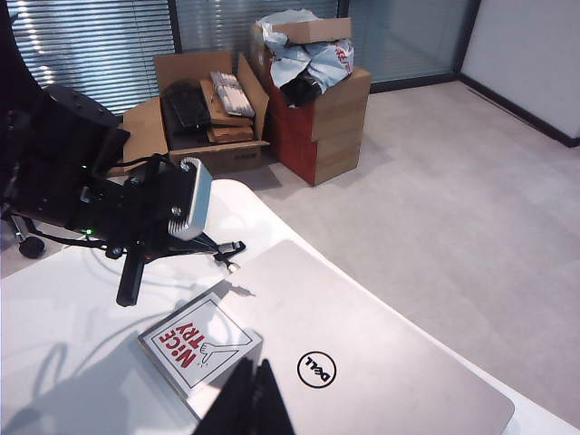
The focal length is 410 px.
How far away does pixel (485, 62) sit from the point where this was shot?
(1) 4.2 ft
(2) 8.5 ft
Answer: 2
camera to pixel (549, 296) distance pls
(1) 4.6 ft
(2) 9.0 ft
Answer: 1
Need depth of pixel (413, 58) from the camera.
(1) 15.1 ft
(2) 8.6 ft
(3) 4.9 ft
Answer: 2
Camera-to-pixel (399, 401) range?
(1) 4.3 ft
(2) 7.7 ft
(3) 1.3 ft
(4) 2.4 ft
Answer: 3
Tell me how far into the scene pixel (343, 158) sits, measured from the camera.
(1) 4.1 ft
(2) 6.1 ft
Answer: 2
